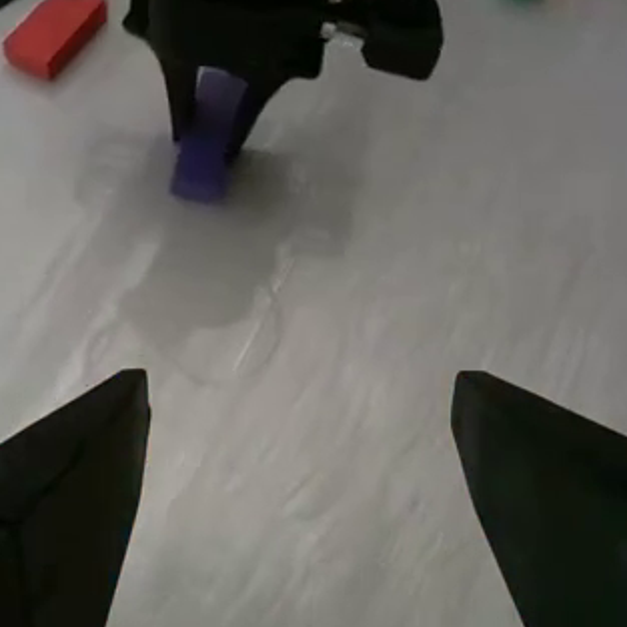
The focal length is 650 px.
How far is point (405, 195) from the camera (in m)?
0.35
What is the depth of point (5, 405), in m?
0.28
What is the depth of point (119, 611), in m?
0.25
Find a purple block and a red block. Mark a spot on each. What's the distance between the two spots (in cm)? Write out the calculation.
Purple block: pixel (201, 175), depth ≈ 32.1 cm
Red block: pixel (45, 43), depth ≈ 35.3 cm
Difference in the image plane ≈ 11.6 cm
Depth difference = 35.3 − 32.1 = 3.2 cm
Total distance = √(difference in the image plane² + depth difference²) = √(11.6² + 3.2²) = 12.0 cm
